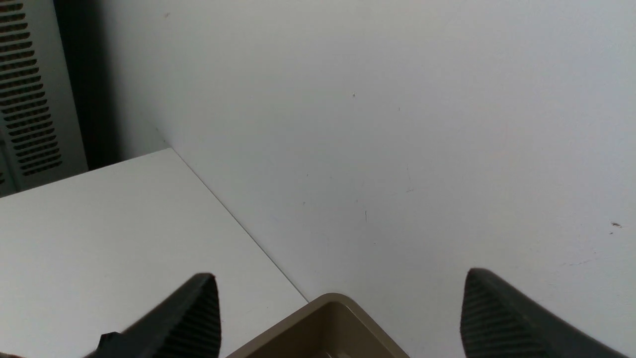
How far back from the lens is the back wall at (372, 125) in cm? 48
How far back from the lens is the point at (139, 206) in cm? 79
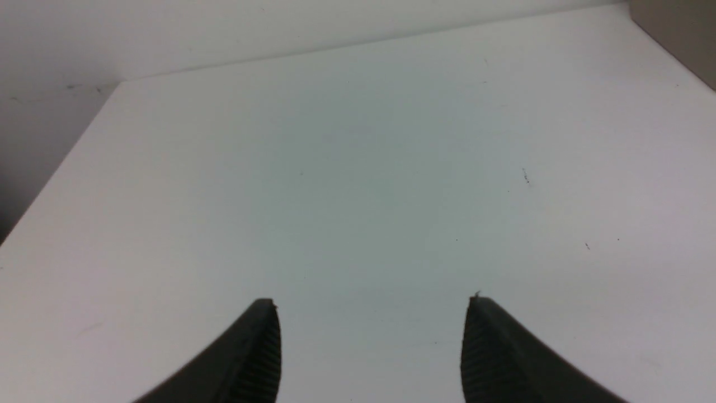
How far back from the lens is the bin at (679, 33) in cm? 42
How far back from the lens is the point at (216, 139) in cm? 47
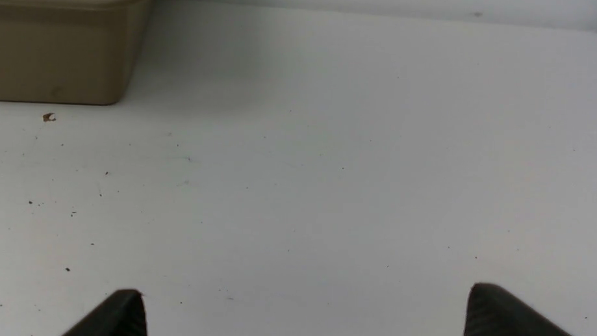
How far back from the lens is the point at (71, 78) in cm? 39
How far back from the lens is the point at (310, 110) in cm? 43
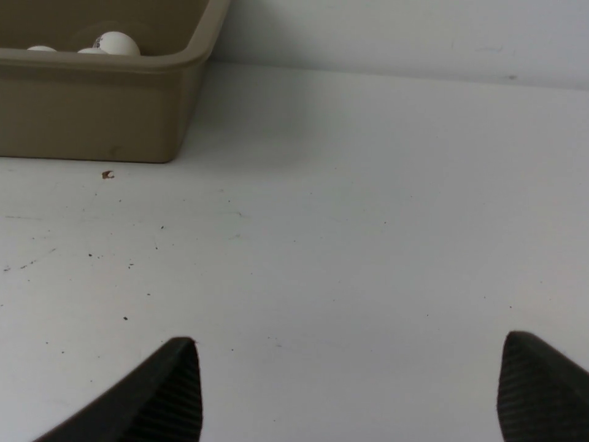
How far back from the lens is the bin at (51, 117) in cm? 38
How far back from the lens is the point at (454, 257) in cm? 35
